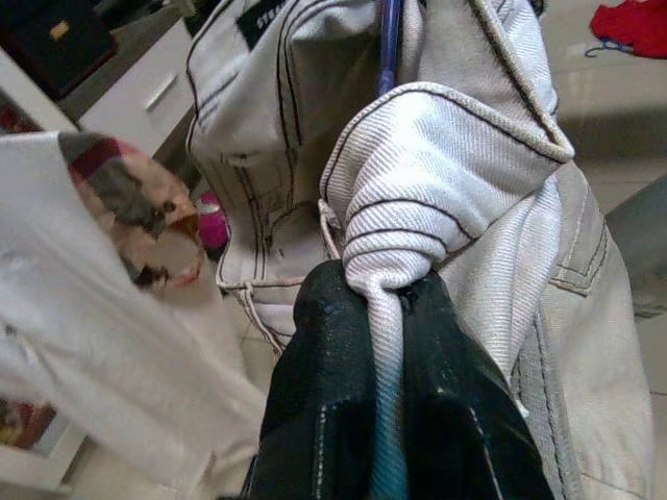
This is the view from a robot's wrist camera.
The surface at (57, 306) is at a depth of 46 centimeters.
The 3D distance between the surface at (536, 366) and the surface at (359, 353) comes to 6 centimeters.
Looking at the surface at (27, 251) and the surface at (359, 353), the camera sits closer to the surface at (359, 353).
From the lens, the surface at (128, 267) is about 46 centimeters away.
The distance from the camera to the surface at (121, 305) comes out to 49 centimeters.
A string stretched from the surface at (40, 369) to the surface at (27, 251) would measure 16 centimeters.
